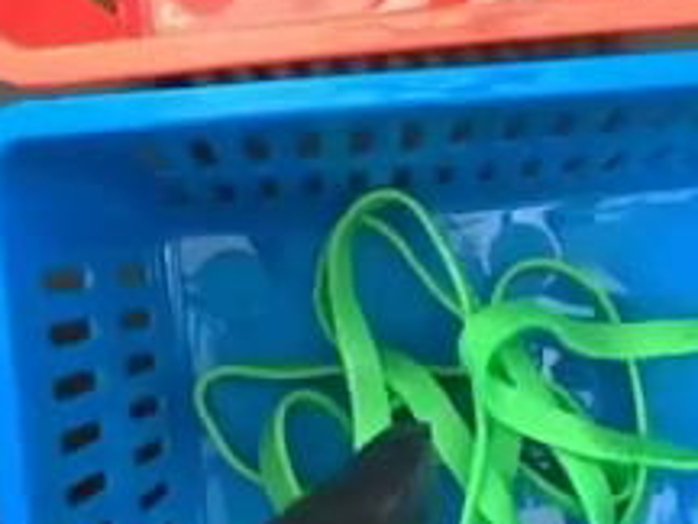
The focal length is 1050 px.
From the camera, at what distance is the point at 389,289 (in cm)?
18.4

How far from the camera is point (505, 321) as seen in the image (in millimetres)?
169

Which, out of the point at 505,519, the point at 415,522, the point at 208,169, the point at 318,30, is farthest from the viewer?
the point at 505,519

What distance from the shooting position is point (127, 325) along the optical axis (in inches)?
6.52

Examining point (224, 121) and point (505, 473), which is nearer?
point (224, 121)

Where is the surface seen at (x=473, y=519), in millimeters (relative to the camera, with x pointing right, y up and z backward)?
(21, -43, -175)

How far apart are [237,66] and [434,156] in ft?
0.120

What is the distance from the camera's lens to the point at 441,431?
17.3cm

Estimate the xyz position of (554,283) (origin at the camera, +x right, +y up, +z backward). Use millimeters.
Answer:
(37, -4, -185)

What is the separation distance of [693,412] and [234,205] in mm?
90

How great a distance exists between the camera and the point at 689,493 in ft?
0.606

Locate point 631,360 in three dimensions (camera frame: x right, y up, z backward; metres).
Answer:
(0.050, -0.017, -0.181)

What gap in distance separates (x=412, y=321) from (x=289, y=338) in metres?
0.021

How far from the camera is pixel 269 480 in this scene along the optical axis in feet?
0.594

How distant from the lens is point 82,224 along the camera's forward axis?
0.150 m

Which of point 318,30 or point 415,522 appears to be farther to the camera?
point 318,30

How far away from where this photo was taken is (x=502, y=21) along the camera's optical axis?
130 mm

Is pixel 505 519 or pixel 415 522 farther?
pixel 505 519

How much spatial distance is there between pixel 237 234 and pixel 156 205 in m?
0.019

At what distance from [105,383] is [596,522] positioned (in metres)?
0.084

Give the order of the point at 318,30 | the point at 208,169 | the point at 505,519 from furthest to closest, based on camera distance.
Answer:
the point at 505,519 > the point at 208,169 > the point at 318,30

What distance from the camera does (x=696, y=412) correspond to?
0.186 metres
